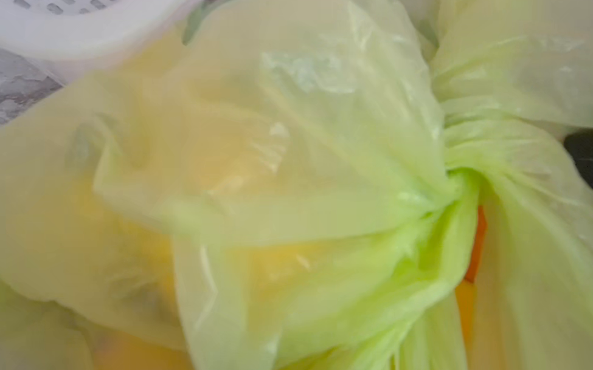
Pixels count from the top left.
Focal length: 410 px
pixel (119, 58) distance to camera:
12.0 cm
pixel (559, 84) distance to camera:
13.5 cm
pixel (299, 41) distance to camera:
8.0 cm
pixel (447, 336) distance to camera:
9.8 cm
pixel (360, 65) distance to camera:
8.4 cm
